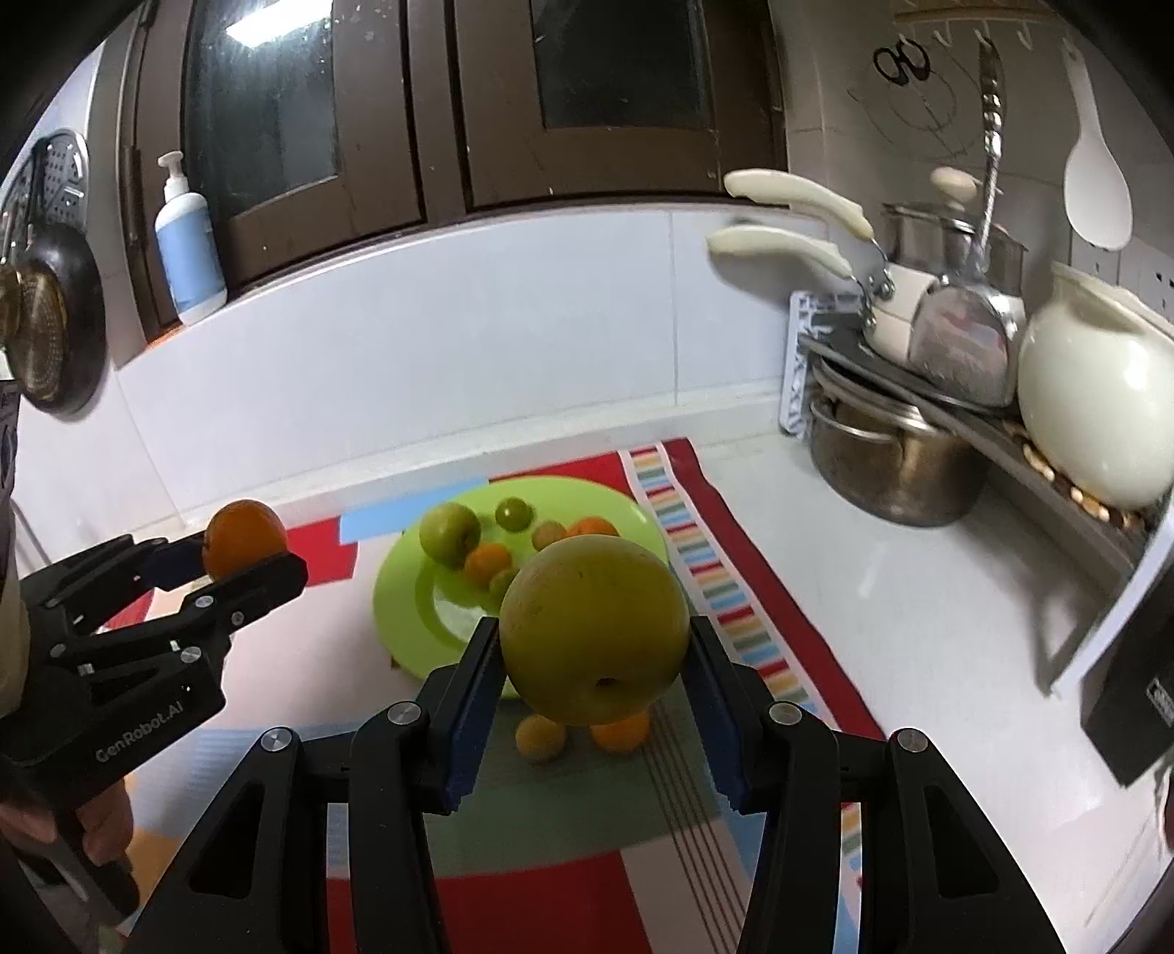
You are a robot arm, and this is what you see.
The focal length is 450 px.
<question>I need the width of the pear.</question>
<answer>approx. 1.8 in</answer>
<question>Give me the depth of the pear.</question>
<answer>approx. 3.8 in</answer>
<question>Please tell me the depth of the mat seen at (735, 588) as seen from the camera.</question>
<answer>approx. 12.3 in</answer>
